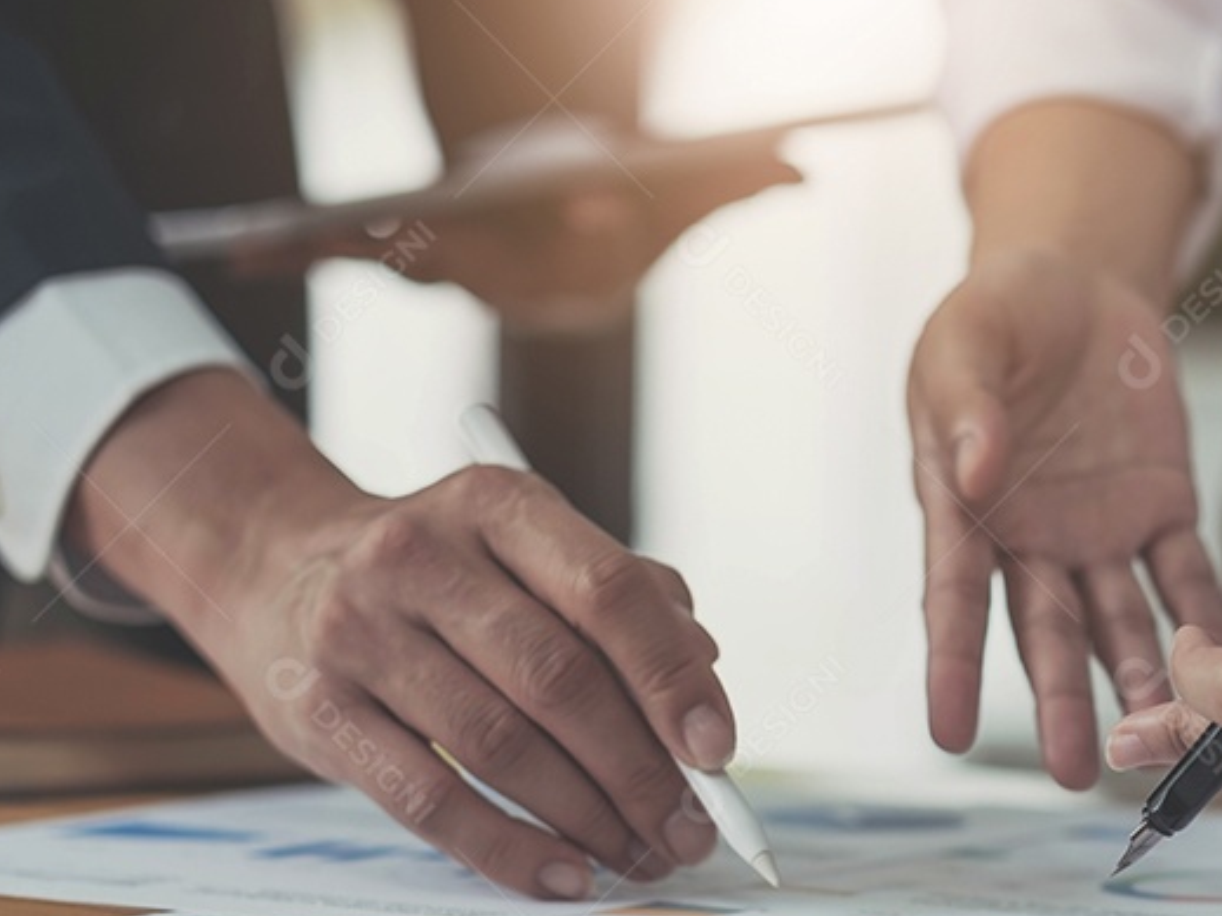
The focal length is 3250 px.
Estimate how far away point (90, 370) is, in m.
0.914
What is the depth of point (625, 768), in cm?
79.7
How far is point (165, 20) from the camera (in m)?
1.245
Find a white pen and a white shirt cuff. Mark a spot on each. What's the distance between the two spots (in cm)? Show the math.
White pen: pixel (698, 780), depth: about 79.7 cm
White shirt cuff: pixel (62, 413), depth: about 91.7 cm
Offset across the image: about 21.2 cm
Depth offset = 91.7 - 79.7 = 12.0 cm
Straight-line distance = sqrt(offset across the image^2 + depth offset^2) = sqrt(21.2^2 + 12.0^2) = 24.4 cm
